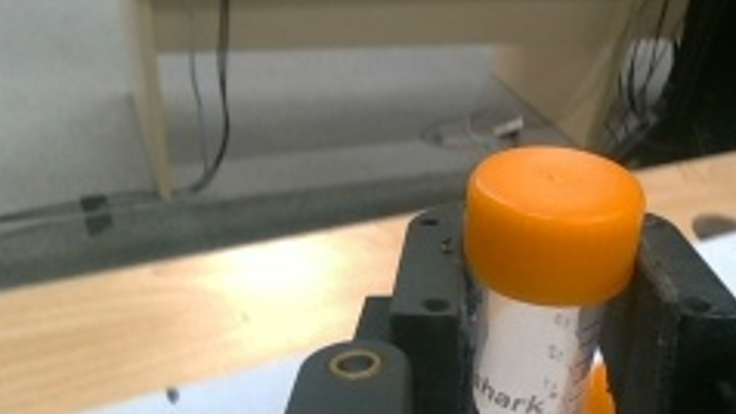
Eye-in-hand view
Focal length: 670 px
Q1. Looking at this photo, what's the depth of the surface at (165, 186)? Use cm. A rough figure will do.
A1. The surface at (165, 186) sits about 158 cm away.

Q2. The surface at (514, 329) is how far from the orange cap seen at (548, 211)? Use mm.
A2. Somewhere around 17 mm.

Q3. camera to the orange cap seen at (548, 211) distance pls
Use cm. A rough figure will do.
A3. Roughly 8 cm from the viewpoint.

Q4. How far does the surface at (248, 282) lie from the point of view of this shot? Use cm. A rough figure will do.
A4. The camera is 35 cm from the surface at (248, 282).

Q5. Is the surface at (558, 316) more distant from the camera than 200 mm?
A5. No.

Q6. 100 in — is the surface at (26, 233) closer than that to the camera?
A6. Yes.

